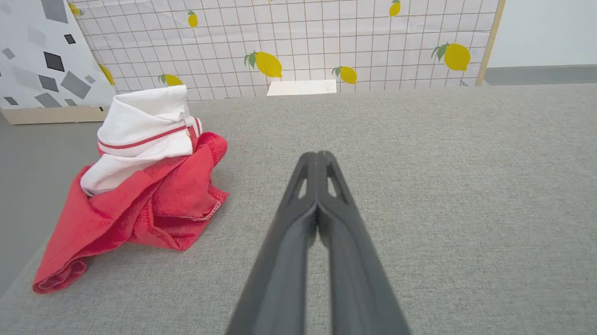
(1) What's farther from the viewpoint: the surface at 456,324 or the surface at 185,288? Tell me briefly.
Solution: The surface at 185,288 lies farther out.
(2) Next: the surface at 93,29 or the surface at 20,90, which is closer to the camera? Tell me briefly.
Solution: The surface at 93,29.
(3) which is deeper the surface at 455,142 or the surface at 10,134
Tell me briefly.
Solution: I think the surface at 10,134.
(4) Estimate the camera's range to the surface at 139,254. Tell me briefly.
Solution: The surface at 139,254 sits about 25.7 centimetres away.
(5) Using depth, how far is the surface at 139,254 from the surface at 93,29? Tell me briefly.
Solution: ~94.3 centimetres
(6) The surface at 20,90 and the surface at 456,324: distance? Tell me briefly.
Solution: They're about 150.9 centimetres apart.
